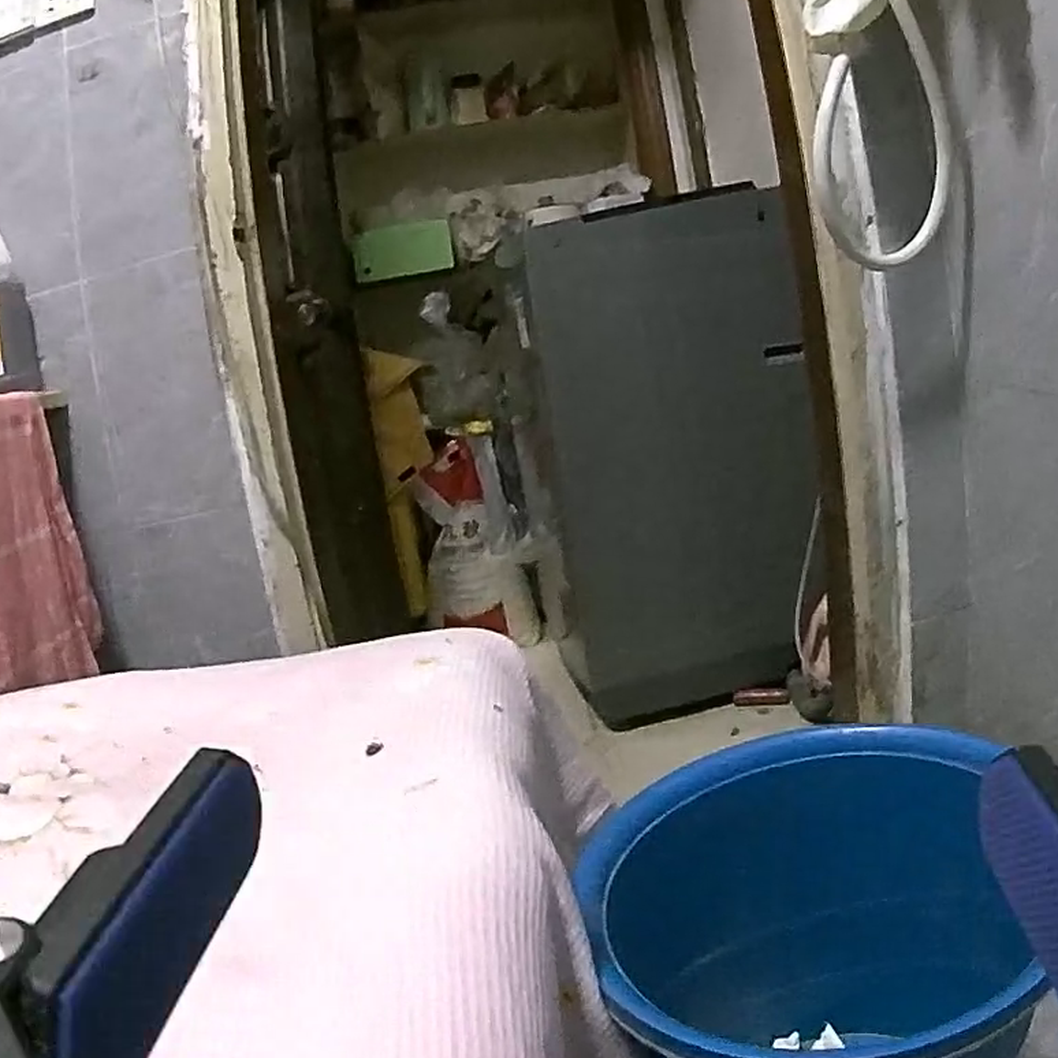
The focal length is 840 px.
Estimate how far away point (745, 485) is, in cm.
134.4
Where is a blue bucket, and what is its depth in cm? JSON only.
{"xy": [796, 882], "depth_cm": 50.7}
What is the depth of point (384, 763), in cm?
37.0
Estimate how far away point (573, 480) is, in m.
1.29
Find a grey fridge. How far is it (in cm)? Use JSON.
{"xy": [659, 320], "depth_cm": 126.7}
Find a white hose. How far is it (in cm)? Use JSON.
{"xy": [909, 25], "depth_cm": 72.1}
